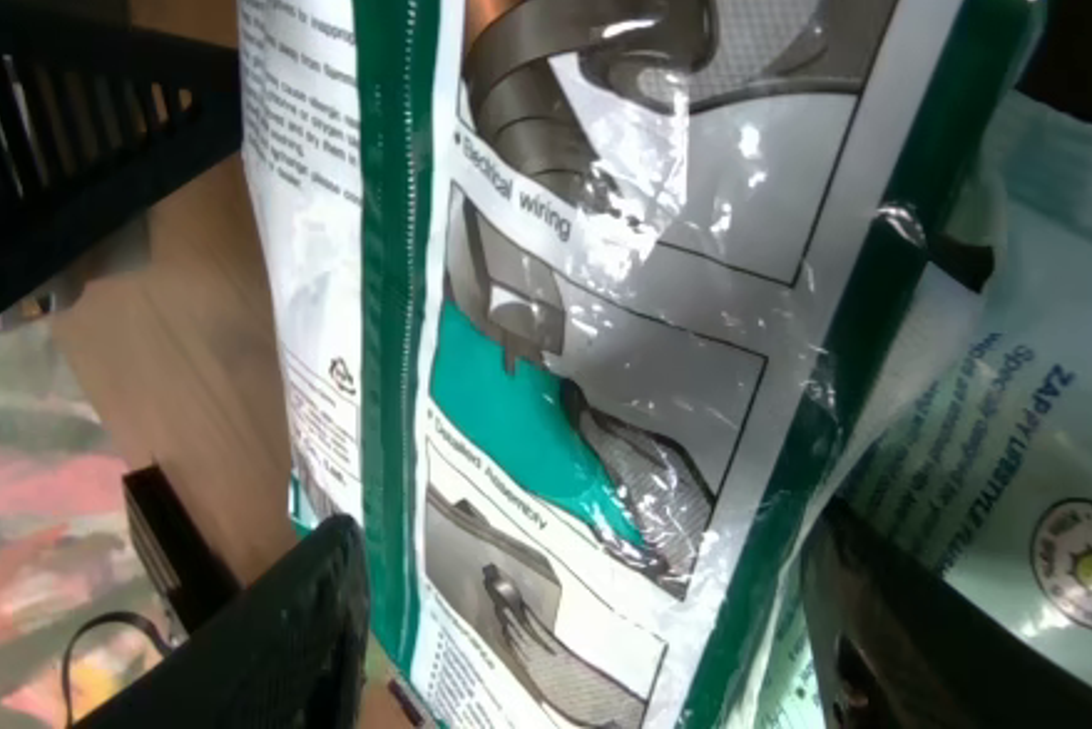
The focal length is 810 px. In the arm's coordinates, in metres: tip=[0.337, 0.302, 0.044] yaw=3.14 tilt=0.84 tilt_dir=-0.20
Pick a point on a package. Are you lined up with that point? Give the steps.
Package: at (672, 33)
Where the gripper would land if lowered straight down: (810, 434)
Gap right in the image ≈ 0.012 m, after correcting for the viewing angle (in raw pixels, the point is left of the landing spot)
Gap up in the image ≈ 0.060 m
Image right, in the arm's axes = (cos(yaw), sin(yaw)) = (cos(3.14), sin(3.14)) = (-1.000, 0.002)
Image up, in the arm's axes = (-sin(yaw), cos(yaw)) = (-0.002, -1.000)
Move = gap right × image right + gap up × image up = 0.012 × (-1.000, 0.002) + 0.060 × (-0.002, -1.000) = (-0.012, -0.060) m
Goal = tip + move = (0.337, 0.302) + (-0.012, -0.060) = (0.325, 0.242) m
Length of the move = √((-0.012)² + (-0.060)²) = 0.061 m
Lined up (within 0.02 m)? 0.061 ≥ 0.02, so no
